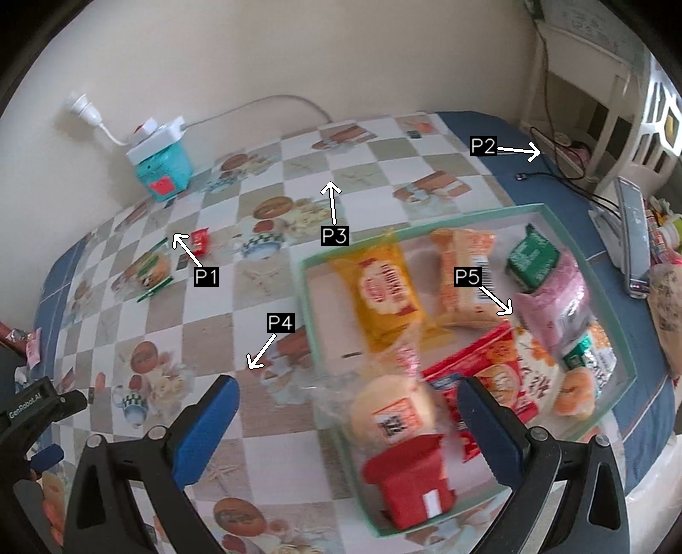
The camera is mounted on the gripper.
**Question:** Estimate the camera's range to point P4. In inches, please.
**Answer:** About 8.6in from the camera.

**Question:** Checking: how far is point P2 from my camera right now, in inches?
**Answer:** Depth: 13.0in.

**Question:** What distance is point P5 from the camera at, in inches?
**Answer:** Estimated at 8.2in.

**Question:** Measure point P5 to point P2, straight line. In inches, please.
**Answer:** I'd say 14.7in.

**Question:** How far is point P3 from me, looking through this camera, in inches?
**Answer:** Somewhere near 12.5in.

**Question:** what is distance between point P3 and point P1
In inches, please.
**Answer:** ~9.2in

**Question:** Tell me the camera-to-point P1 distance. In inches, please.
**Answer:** It's roughly 12.4in from the lens.

